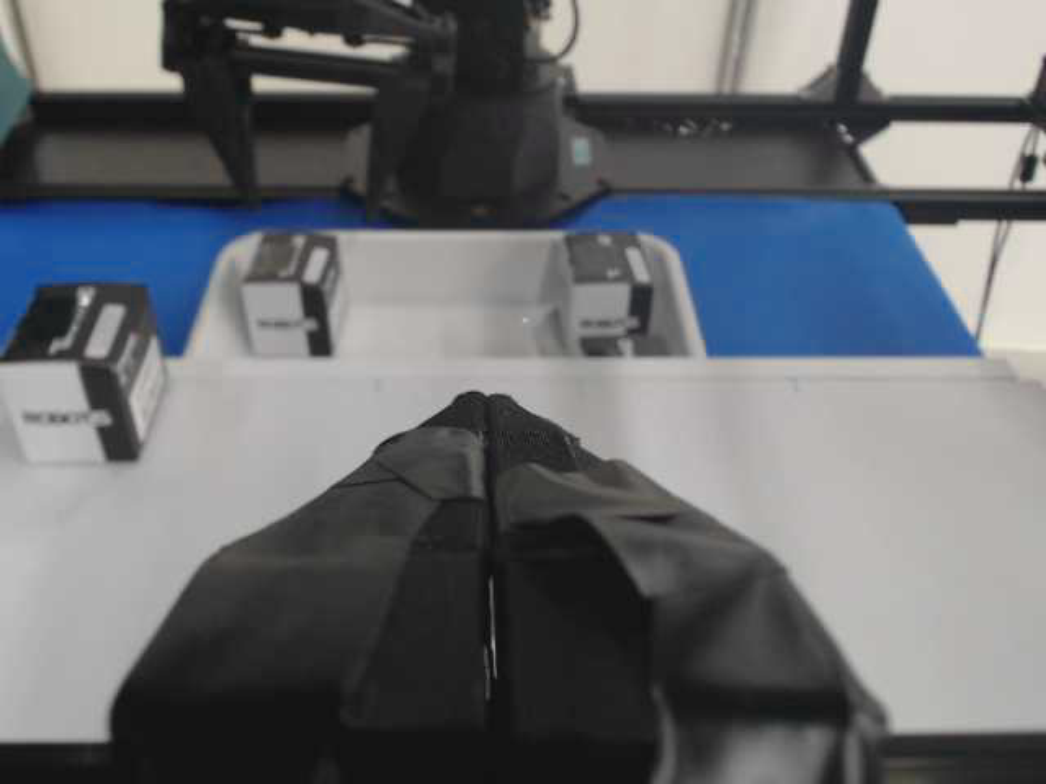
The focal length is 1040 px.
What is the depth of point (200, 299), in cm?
65.6
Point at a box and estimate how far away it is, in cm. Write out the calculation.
Pixel: (82, 371)
Edge pixels: (83, 285), (83, 463)
Size in the image = 463 − 285 = 178 px
Real size ≈ 7.5 cm
Depth = focal length × real size ÷ size in the image = 1040 × 7.5 ÷ 178 = 43.8 cm
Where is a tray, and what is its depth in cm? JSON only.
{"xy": [443, 280], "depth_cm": 66.4}
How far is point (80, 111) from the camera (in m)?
0.868
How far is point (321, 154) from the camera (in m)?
0.823
